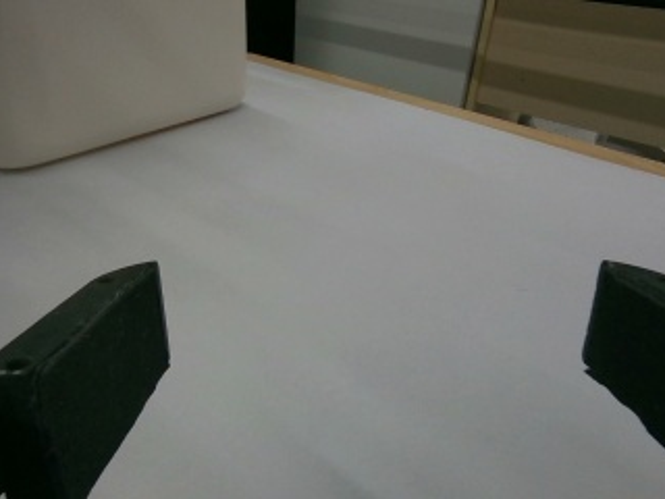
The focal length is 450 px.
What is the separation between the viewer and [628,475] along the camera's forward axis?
6.28 inches

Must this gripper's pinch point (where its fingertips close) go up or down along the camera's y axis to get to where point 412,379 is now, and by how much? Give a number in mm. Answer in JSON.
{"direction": "down", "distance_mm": 49}

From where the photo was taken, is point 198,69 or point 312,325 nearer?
point 312,325

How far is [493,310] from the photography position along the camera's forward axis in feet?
0.749

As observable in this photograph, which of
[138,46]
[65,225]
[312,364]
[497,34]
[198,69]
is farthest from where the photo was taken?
[497,34]

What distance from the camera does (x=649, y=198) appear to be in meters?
0.335

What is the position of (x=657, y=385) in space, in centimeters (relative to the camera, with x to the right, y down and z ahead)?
(5.2, 2.2, 7.1)

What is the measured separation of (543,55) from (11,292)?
1.464m

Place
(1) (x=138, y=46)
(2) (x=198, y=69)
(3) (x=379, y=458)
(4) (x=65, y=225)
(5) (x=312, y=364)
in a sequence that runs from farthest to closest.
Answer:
(2) (x=198, y=69) → (1) (x=138, y=46) → (4) (x=65, y=225) → (5) (x=312, y=364) → (3) (x=379, y=458)

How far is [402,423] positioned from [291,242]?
0.432 feet

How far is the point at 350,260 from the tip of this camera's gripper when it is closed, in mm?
146

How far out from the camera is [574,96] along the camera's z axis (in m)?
1.315

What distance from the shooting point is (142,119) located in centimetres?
37.6

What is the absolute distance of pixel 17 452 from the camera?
6.2cm

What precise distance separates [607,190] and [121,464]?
1.186ft

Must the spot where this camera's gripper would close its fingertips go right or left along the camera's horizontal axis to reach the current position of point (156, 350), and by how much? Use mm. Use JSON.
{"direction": "left", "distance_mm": 45}

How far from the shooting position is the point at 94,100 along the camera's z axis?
1.112 ft

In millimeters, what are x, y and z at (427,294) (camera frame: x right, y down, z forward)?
(50, 24, 238)

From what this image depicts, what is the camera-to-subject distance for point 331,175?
346 mm

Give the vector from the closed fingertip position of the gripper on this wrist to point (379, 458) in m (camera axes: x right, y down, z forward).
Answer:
(0.007, 0.069, 0.049)

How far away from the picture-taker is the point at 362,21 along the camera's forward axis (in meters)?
1.594

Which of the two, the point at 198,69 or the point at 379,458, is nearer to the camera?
the point at 379,458

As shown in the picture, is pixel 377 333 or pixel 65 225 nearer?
pixel 377 333

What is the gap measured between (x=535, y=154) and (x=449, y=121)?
3.79 inches

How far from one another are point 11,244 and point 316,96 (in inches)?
13.39

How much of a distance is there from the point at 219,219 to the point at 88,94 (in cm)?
15.1

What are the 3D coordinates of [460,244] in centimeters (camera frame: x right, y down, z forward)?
(7.8, -0.3, 27.6)
